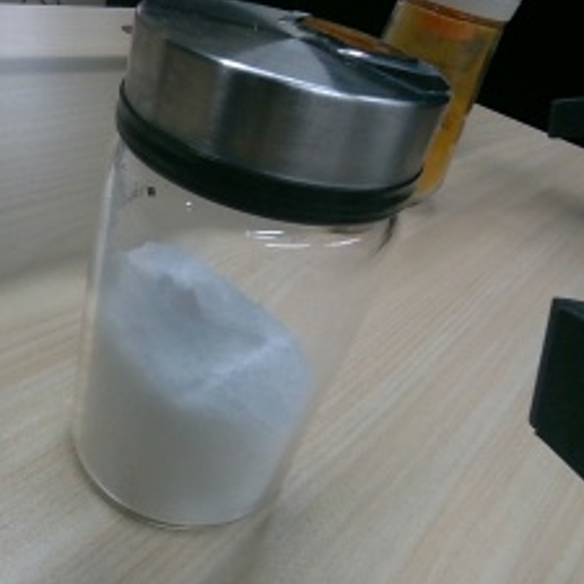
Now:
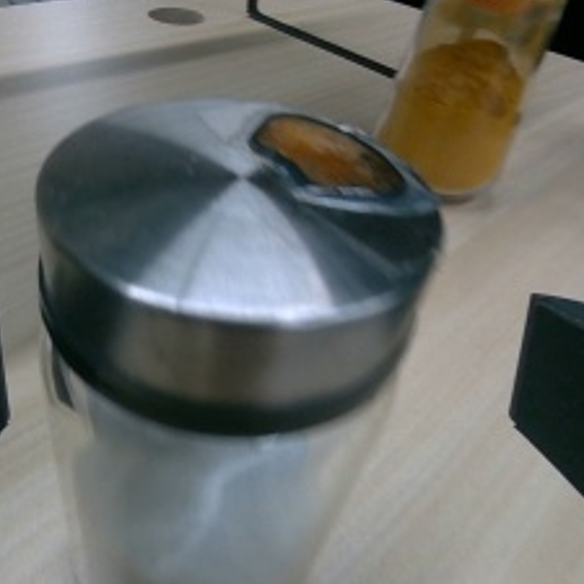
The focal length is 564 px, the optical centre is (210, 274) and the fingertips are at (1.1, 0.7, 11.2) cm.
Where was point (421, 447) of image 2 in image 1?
[382, 384]
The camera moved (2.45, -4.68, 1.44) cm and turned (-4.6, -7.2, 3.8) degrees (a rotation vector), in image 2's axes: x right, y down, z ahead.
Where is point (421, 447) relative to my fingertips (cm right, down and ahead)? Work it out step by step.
Same point in image 1: (382, 384)
Lens distortion: small
Corrected for the turn = (382, 384) rotated by (4.6, 7.2, -3.8) degrees = (466, 327)
Parallax in y = 327 - 447 = -120 px
Pixels from centre = 327 - 274 = 53 px
Depth = (focal length × move down - pixels from centre × move ahead) / parallax = (564 × (-4.68) - 53 × 1.44) / (-120) = (-2639.52 - 76.32) / (-120) = -2715.84 / (-120) = 22.6 cm
Right of the camera = (x - centre x) × depth / focal length = (421 - 210) × 22.6 / 564 = 8.5 cm
Down from the camera = (y - centre y) × depth / focal length = (447 - 274) × 22.6 / 564 = 6.9 cm
Offset = (right, down, depth) - fingertips = (8.5, 6.9, 22.6) - (1.1, 0.7, 11.2) = (7.4, 6.2, 11.4) cm
Between the fingers? no
